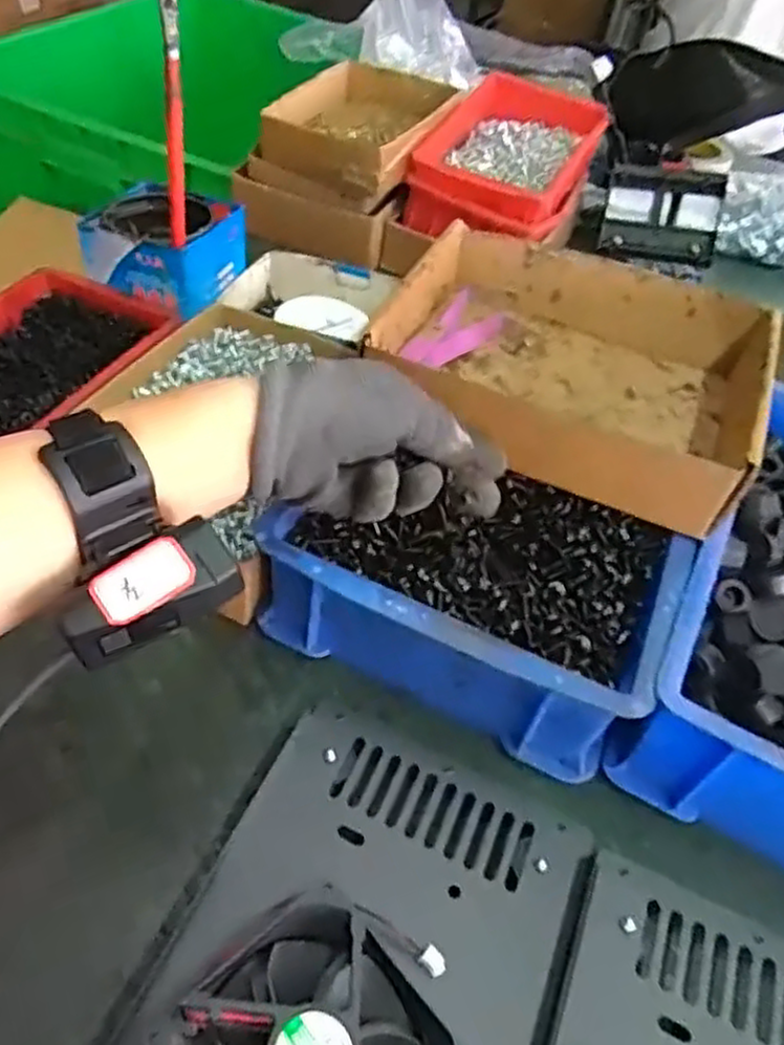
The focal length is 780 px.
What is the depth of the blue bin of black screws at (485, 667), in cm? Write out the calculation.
Opposite edges: (257, 623), (662, 654)
Real size ≈ 22.6 cm
Size in the image = √((662 − 257)² + (654 − 623)²) = 406 px
Depth = focal length × real size / size in the image = 780 × 22.6 / 406 = 43.4 cm
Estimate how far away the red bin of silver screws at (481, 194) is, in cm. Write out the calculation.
Opposite edges: (409, 154), (595, 153)
Real size ≈ 17.9 cm
Size in the image = √((595 − 409)² + (154 − 153)²) = 186 px
Depth = focal length × real size / size in the image = 780 × 17.9 / 186 = 75.1 cm
